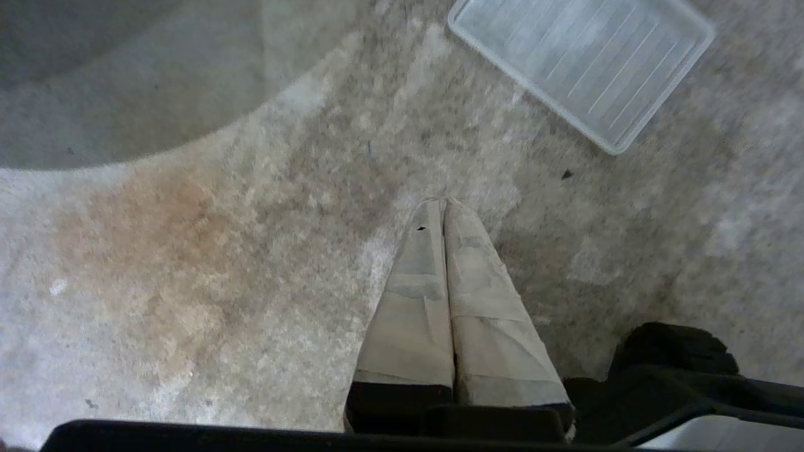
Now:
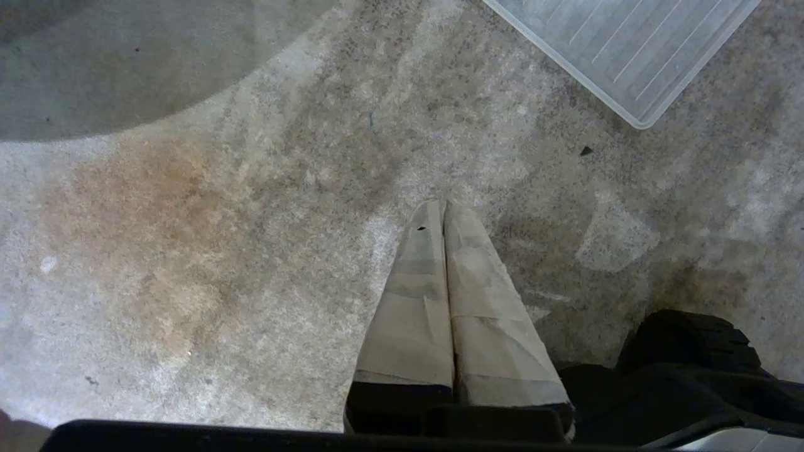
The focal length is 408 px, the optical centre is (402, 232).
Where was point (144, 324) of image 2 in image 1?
[148, 344]
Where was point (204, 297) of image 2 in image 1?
[208, 317]
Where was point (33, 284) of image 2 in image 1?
[42, 306]
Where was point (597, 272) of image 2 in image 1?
[583, 288]
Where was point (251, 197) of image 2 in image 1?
[257, 220]
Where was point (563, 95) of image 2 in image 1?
[544, 124]
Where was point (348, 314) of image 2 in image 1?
[347, 332]
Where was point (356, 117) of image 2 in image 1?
[355, 145]
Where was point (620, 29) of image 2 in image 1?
[591, 67]
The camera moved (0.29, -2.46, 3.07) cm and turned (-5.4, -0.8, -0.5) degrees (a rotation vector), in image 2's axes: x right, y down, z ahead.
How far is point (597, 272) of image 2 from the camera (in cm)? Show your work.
In image 1: (583, 288)
Lens distortion: small
Corrected for the turn = (583, 288) rotated by (5.4, 0.8, 0.5) degrees = (588, 251)
Shift in y = 251 - 272 = -21 px
Pixels from centre = 251 - 232 = 19 px
Depth = (focal length · move down - pixels from centre · move ahead) / shift = (408 · (-2.46) - 19 · 3.07) / (-21) = (-1003.68 - 58.33) / (-21) = -1062.01 / (-21) = 50.6 cm
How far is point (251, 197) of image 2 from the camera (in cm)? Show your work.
In image 1: (257, 220)
Lens distortion: small
Corrected for the turn = (257, 220) rotated by (5.4, 0.8, 0.5) degrees = (263, 180)
Shift in y = 180 - 197 = -17 px
Pixels from centre = 180 - 232 = -52 px
Depth = (focal length · move down - pixels from centre · move ahead) / shift = (408 · (-2.46) - (-52) · 3.07) / (-17) = (-1003.68 - (-159.64)) / (-17) = -844.04 / (-17) = 49.6 cm
